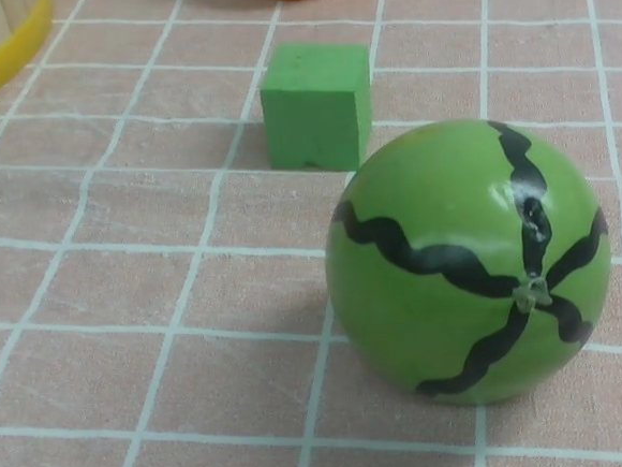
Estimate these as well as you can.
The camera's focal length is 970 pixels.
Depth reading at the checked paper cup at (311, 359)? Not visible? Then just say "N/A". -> N/A
